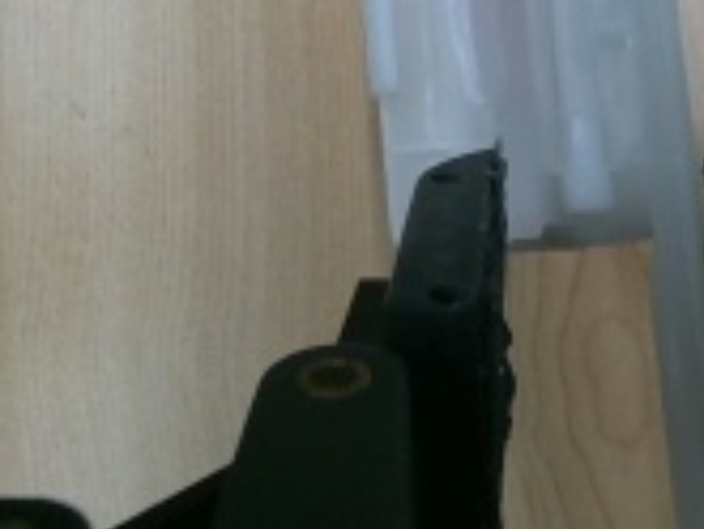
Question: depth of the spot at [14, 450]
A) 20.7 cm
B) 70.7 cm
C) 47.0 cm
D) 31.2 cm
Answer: A

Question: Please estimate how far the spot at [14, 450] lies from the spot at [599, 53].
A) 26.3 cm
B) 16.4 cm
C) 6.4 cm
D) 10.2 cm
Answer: B

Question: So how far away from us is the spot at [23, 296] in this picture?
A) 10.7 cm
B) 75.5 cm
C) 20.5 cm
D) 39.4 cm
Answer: C

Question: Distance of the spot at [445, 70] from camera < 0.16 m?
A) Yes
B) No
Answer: A

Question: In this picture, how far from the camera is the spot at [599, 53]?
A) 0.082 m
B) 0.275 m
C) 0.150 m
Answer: A

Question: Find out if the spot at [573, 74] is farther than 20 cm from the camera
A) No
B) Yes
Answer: A

